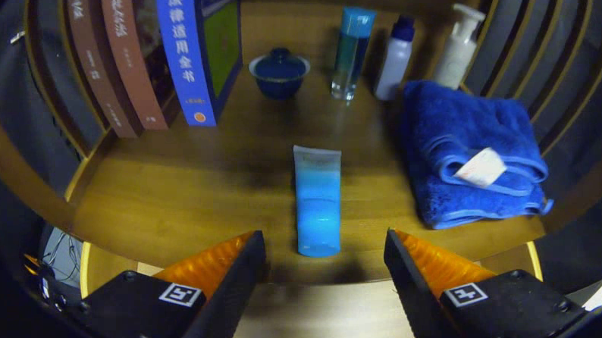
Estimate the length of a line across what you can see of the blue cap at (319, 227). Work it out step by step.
Real size ≈ 3.1 cm
Edges: (297, 227), (339, 227)
Size in pixels = 339 - 297 = 42 px
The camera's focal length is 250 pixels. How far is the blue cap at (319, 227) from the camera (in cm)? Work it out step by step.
Depth = focal length * real size / size in pixels = 250 * 3.1 / 42 = 18.5 cm
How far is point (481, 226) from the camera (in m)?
0.20
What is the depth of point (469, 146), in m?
0.19
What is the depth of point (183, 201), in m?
0.19
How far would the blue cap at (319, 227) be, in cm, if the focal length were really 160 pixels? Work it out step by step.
Depth = focal length * real size / size in pixels = 160 * 3.1 / 42 = 11.8 cm
